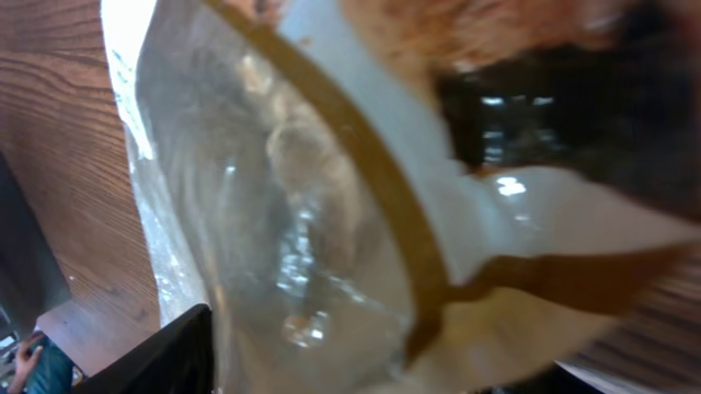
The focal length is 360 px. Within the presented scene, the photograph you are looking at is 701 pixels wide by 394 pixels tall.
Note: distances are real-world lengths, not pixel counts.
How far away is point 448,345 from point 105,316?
305 mm

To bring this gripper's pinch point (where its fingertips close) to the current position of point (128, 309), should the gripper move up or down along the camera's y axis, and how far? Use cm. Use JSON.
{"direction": "down", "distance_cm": 4.6}

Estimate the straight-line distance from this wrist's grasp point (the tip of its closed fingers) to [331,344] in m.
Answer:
0.031

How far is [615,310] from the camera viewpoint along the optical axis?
0.077 meters

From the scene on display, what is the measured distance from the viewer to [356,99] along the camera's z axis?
90 mm

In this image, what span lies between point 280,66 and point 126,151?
0.107 m

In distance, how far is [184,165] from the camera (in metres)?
0.139

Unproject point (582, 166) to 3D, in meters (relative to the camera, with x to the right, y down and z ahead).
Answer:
(0.046, -0.006, 0.070)

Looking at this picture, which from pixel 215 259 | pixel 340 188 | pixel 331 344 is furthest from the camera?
pixel 215 259

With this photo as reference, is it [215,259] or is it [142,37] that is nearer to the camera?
[142,37]

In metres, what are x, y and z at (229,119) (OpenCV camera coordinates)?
(-0.038, -0.025, 0.116)

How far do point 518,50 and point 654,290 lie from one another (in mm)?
55

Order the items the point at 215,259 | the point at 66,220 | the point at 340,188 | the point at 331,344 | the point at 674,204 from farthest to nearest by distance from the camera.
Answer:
the point at 66,220 > the point at 215,259 > the point at 331,344 > the point at 340,188 > the point at 674,204

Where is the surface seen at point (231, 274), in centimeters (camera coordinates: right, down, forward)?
(-4.8, 3.2, 14.6)

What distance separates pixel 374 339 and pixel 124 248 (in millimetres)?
172

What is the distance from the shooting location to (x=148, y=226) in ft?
0.585

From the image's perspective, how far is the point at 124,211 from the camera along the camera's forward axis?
0.188m

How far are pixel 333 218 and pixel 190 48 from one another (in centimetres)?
7.2

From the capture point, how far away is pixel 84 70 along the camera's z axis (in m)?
0.154

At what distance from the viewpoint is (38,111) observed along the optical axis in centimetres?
19.7

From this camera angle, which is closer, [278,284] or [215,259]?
[278,284]

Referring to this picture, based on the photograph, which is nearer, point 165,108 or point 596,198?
point 596,198

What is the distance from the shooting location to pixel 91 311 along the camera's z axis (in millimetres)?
310

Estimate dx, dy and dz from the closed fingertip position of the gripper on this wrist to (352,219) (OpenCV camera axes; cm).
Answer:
(0.2, -2.8, 0.5)

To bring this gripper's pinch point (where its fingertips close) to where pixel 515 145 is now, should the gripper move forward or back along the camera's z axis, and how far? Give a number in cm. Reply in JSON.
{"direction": "back", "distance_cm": 2.1}

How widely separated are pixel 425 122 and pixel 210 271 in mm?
118

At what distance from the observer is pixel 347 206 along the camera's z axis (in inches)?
3.92
